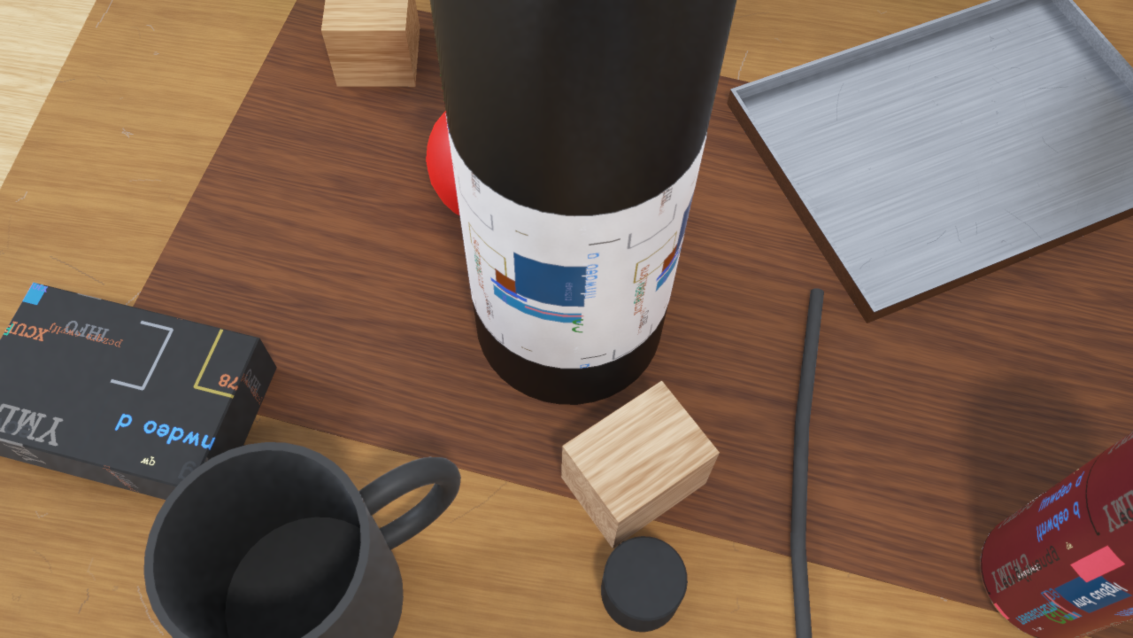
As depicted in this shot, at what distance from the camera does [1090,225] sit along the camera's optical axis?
1.600ft

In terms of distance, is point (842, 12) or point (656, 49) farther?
point (842, 12)

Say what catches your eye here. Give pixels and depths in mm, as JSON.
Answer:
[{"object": "mug", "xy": [286, 546], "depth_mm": 416}]

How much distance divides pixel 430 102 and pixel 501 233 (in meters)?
0.217

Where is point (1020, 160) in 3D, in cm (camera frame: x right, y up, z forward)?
(23.4, 8.2, 51.4)

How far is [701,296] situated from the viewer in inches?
18.82

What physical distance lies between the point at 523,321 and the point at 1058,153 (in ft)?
1.028

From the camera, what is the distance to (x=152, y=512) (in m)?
0.426

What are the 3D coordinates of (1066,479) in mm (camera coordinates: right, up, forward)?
(181, -58, 362)

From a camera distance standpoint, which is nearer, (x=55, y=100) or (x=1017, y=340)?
(x=1017, y=340)

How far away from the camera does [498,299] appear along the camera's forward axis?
0.385 m

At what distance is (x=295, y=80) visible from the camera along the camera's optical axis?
0.535 meters

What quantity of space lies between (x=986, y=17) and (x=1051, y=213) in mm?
131

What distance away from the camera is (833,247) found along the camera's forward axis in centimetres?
47.8

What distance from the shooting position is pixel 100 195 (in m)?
0.500

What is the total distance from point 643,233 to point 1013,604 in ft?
0.709

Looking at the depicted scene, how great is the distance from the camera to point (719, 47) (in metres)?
0.278
